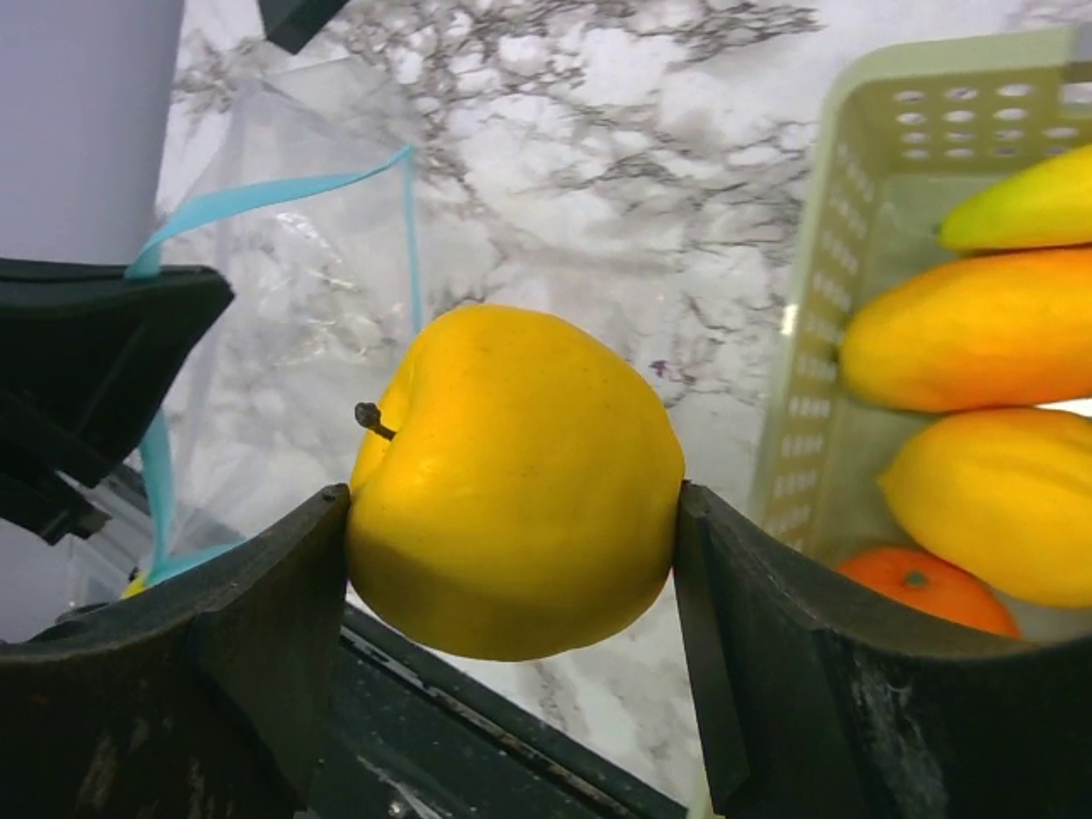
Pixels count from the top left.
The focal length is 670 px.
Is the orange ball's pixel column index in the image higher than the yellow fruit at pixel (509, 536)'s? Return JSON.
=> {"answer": "yes"}
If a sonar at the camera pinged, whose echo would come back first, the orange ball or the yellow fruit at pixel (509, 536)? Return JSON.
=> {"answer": "the yellow fruit"}
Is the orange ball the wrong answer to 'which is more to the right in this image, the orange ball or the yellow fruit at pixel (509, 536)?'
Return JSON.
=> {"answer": "no"}
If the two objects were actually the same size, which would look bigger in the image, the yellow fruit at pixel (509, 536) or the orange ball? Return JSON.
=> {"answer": "the yellow fruit"}
